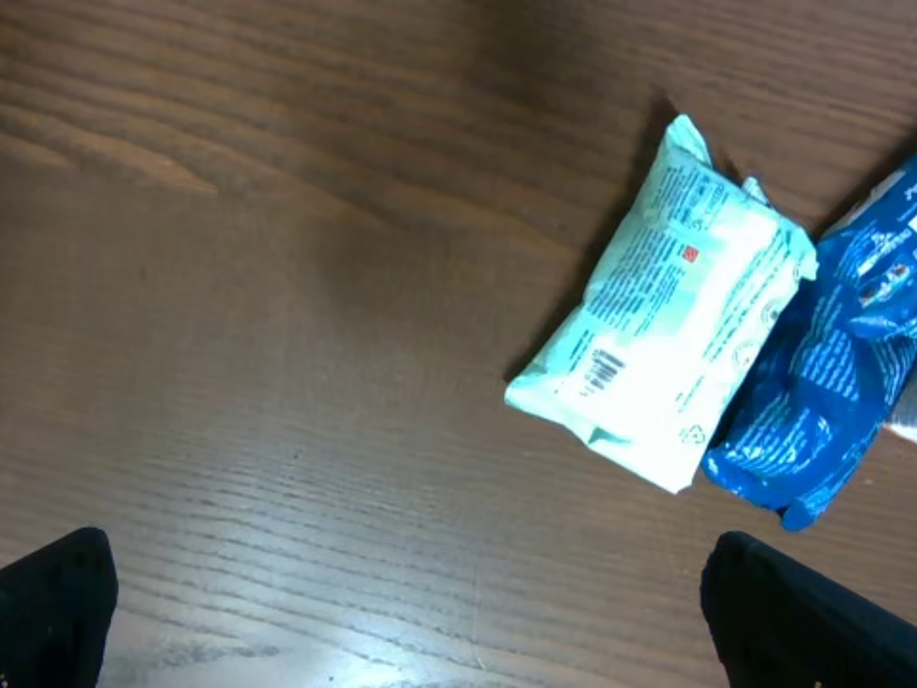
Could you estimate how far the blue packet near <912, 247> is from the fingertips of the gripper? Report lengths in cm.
26.2 cm

